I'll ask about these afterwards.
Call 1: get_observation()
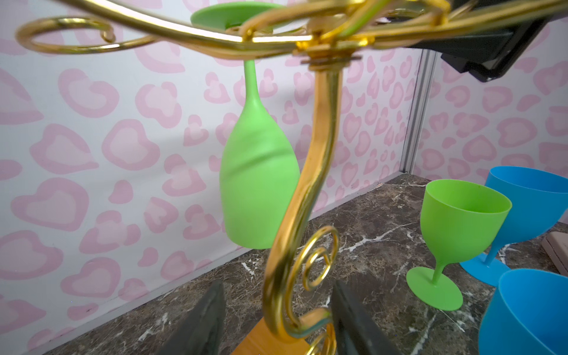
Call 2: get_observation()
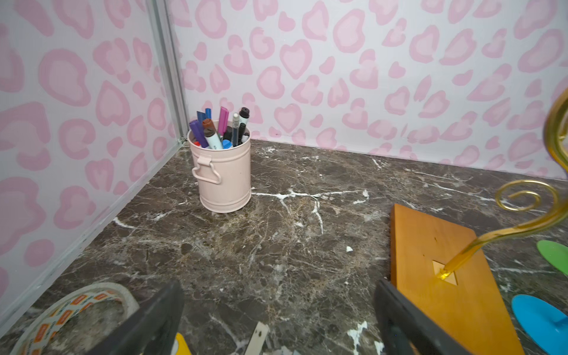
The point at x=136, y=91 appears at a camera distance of 0.408 meters.
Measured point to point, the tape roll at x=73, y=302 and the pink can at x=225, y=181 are 0.201 meters apart.
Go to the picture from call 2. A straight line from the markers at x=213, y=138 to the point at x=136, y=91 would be 0.282 meters long.
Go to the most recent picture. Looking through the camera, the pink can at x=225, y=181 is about 0.298 meters away.
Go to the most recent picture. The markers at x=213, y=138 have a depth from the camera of 0.256 meters.
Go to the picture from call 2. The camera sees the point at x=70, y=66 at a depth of 0.289 meters.
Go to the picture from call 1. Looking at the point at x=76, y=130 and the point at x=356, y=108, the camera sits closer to the point at x=76, y=130.
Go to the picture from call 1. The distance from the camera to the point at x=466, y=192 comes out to 0.284 meters.
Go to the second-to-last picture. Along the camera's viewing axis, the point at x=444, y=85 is 0.601 meters out.
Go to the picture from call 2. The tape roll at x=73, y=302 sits 0.207 meters from the camera.
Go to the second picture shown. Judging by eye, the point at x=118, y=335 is 0.062 meters from the camera.
